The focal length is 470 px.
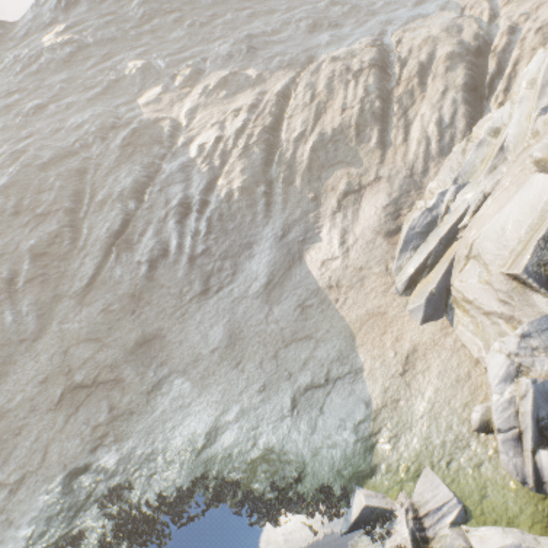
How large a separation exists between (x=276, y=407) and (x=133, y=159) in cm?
3010

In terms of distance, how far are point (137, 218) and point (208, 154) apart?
8014mm

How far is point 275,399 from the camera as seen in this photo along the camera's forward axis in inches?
819

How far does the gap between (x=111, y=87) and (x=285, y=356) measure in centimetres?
5142

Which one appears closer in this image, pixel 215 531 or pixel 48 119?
pixel 215 531

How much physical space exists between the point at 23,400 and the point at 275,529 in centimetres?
1702

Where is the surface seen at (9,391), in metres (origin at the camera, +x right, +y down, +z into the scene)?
(-13.92, 6.09, 27.86)

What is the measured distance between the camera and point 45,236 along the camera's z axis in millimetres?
37592

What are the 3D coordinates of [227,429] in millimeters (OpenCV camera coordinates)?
(-1787, 6398, 20711)

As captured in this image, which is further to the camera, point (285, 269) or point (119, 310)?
point (119, 310)

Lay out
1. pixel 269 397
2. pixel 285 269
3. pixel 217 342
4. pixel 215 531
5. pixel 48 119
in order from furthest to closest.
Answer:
pixel 48 119
pixel 285 269
pixel 217 342
pixel 269 397
pixel 215 531

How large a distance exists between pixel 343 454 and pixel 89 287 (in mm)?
21811

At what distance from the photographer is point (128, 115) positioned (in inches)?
1963

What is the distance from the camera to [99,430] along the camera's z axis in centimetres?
2335

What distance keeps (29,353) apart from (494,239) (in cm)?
2635

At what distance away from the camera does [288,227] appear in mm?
29622

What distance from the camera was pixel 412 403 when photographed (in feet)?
56.1

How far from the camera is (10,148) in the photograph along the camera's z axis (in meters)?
52.0

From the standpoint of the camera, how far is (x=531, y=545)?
1084 centimetres

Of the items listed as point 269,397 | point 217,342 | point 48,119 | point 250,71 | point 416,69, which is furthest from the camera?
point 48,119

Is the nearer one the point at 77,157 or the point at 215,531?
the point at 215,531

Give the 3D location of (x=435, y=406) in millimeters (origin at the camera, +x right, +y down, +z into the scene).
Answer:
(5798, 4639, 16446)

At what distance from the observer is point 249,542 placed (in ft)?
52.1
